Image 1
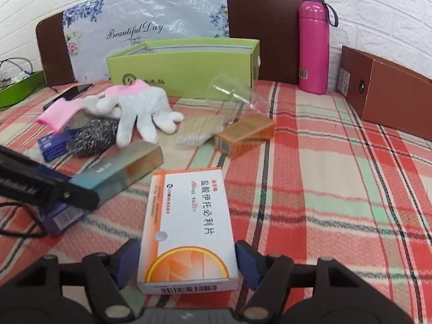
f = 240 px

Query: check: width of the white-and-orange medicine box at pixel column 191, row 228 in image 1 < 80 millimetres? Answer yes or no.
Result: Yes.
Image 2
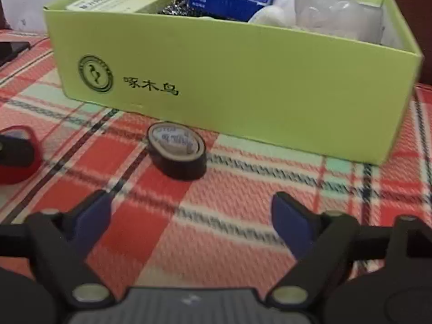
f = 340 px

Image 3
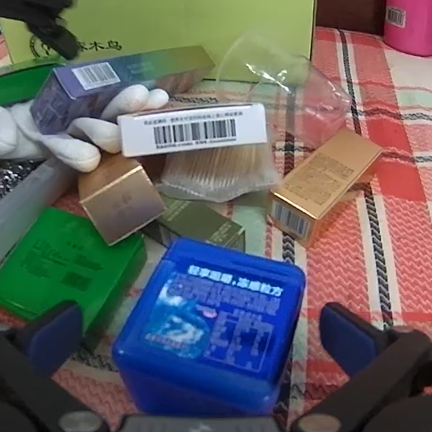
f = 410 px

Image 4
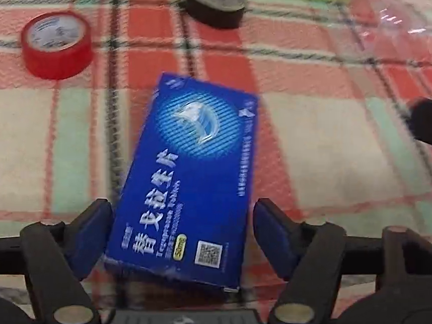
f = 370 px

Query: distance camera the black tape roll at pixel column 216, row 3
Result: About 261 millimetres.
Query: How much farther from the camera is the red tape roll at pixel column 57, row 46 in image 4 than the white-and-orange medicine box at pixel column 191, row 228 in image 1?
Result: 63 millimetres.
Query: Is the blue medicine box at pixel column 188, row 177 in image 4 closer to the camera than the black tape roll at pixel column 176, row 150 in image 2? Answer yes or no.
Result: Yes.
